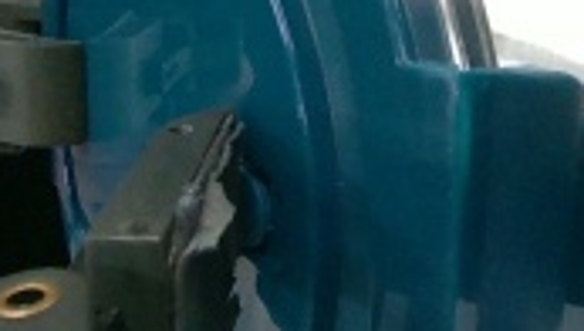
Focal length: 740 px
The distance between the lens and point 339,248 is 9.2 centimeters.
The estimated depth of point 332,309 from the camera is 9.4 centimeters.
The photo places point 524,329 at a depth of 7.7 centimeters.
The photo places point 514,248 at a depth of 7.5 centimeters.
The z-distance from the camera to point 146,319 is 6.9 centimeters.
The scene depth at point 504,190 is 7.3 centimeters.
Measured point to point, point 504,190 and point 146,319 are 3.7 centimeters apart.
